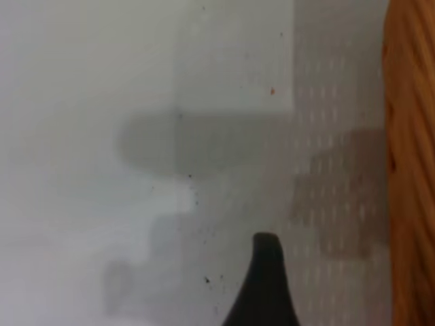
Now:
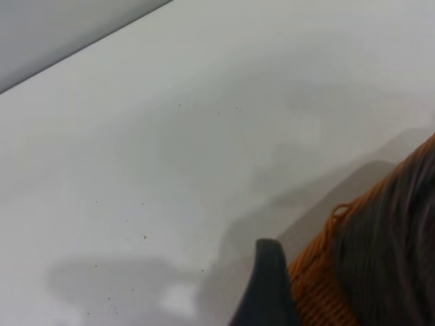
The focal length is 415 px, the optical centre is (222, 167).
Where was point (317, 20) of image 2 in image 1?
out of view
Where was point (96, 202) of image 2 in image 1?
[196, 12]
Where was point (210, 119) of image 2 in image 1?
out of view
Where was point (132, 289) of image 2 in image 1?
[221, 174]
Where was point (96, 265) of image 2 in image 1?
[172, 118]
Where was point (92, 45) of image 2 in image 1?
out of view
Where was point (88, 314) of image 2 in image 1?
[143, 190]
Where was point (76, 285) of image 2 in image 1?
[135, 140]
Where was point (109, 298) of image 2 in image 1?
[181, 176]
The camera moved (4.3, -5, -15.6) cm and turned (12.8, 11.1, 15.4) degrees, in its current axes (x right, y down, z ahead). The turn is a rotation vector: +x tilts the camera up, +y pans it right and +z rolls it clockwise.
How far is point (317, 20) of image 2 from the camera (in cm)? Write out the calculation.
Same point in image 1: out of view, so can't triangulate
Depth ~ 46.6 cm
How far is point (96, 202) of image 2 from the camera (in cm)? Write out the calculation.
Same point in image 1: (196, 12)
Lens distortion: small
With the camera's turn undone = (196, 12) rotated by (-12.8, -11.1, -15.4) degrees = (90, 129)
Disparity in y = 129 - 202 = -73 px
Pixels from centre = 129 - 167 = -38 px
Depth = (focal length * move down - pixels from centre * move ahead) / disparity = (415 * (-5) - (-38) * (-15.6)) / (-73) = (-2075 - 592.8) / (-73) = -2667.8 / (-73) = 36.5 cm
